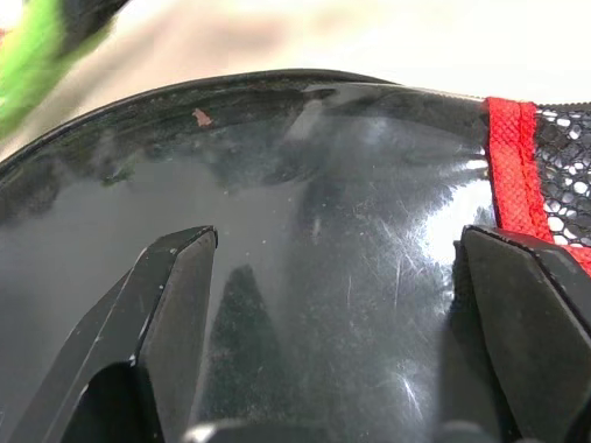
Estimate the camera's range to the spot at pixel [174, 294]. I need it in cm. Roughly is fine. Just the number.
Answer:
8
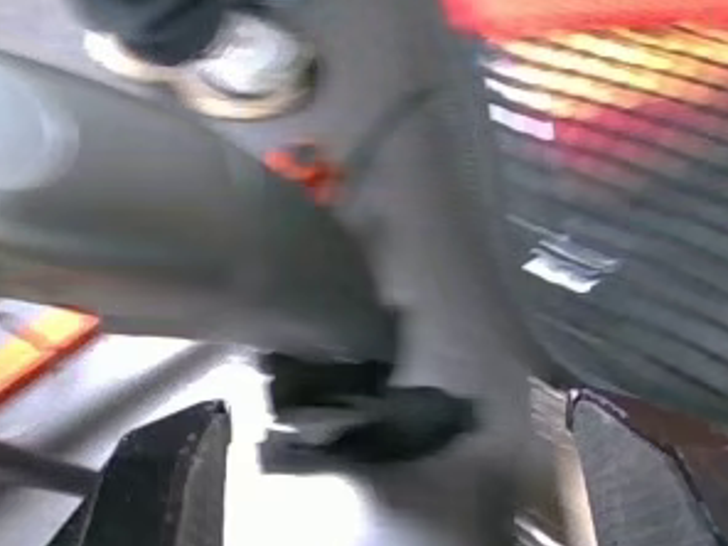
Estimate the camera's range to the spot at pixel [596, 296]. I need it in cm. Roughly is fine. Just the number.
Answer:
18
